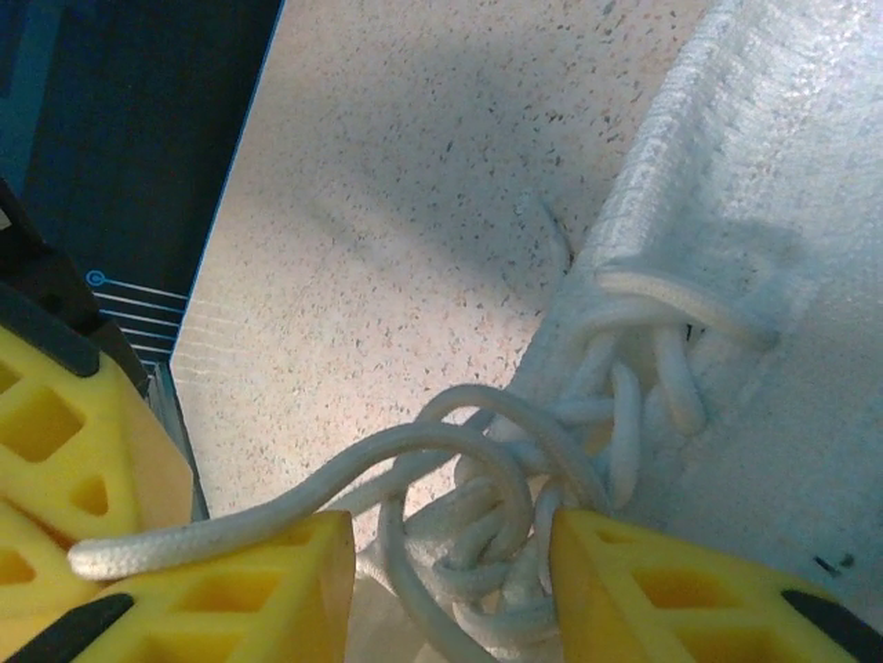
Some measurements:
Question: What is the fingertip distance to the knot at (497, 532)?
Answer: Approximately 1.0 centimeters

